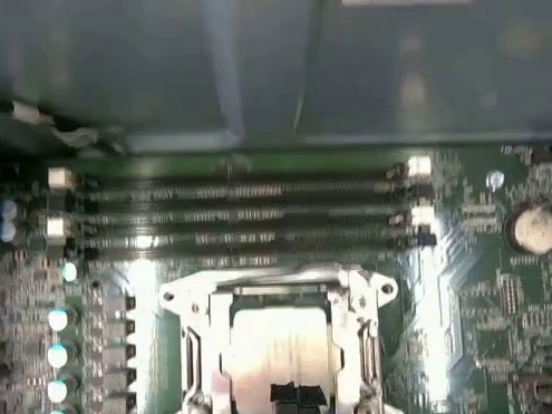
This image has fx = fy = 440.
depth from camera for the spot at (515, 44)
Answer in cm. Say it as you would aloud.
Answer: Twelve centimetres
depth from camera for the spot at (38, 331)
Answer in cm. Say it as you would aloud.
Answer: Nineteen centimetres
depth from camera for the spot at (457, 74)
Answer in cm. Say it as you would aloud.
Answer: Fourteen centimetres
